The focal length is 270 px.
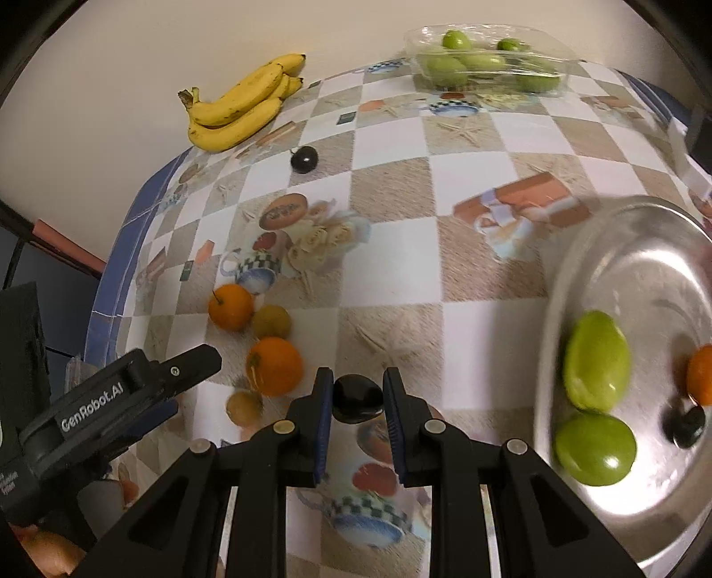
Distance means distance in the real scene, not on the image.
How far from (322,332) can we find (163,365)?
102 millimetres

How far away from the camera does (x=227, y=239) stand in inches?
9.82

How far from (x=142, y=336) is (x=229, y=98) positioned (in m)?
0.352

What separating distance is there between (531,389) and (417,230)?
12.2 cm

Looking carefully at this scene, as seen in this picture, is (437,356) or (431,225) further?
(431,225)

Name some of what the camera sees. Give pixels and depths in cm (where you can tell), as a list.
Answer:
- small dark plum (357, 399): 11.5 cm
- tabletop (400, 253): 17.4 cm
- metal plate (592, 248)
- orange (275, 365): 15.3 cm

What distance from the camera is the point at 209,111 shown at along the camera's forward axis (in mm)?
285

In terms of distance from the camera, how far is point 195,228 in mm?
285

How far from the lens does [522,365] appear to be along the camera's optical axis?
12.7 cm

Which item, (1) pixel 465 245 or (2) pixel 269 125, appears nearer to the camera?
(1) pixel 465 245

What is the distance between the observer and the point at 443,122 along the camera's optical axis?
197mm

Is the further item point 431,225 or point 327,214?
point 327,214

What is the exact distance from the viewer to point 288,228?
220 millimetres

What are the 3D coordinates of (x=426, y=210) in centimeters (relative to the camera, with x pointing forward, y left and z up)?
(17.6, -5.0, 6.6)

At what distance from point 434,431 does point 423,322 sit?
0.291 ft

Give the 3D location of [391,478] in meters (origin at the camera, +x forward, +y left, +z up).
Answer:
(0.131, -0.021, -0.097)

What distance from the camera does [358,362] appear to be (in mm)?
163

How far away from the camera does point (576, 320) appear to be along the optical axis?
0.109m
